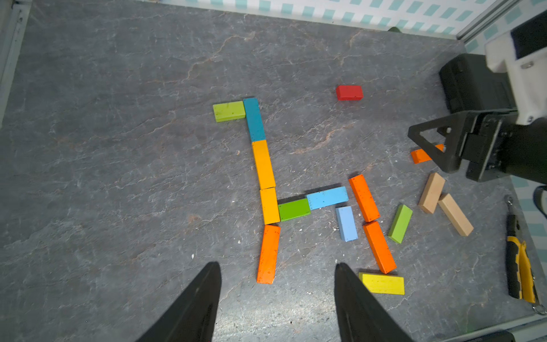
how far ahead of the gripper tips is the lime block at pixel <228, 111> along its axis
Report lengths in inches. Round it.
That'd be 13 inches.
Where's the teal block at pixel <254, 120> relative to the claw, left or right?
I'm going with left.
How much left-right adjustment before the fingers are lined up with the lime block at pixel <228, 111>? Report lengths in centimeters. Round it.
It's 9 centimeters left.
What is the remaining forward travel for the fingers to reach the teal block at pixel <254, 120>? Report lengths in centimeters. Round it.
Looks like 32 centimeters.
